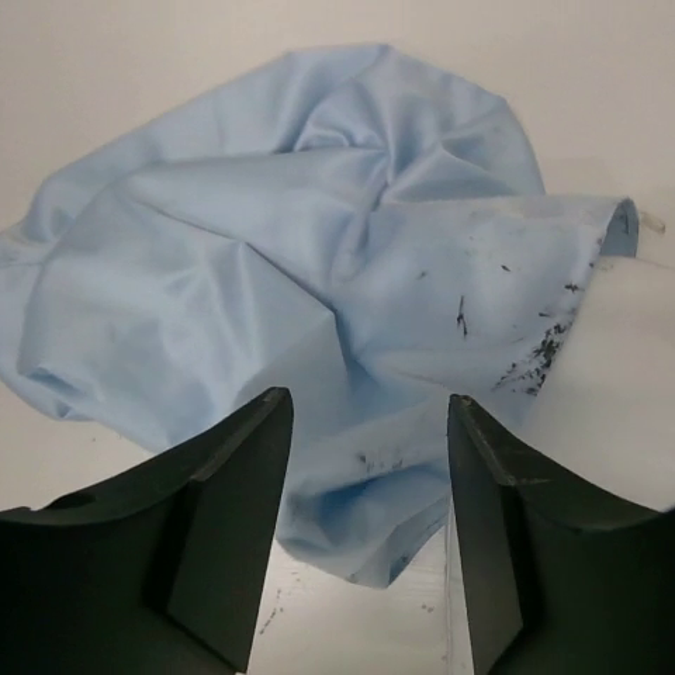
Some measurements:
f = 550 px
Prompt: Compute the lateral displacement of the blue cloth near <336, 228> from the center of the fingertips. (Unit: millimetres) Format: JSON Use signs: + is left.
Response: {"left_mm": 32}

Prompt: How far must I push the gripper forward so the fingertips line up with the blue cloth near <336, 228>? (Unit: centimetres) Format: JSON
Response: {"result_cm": 22.8}

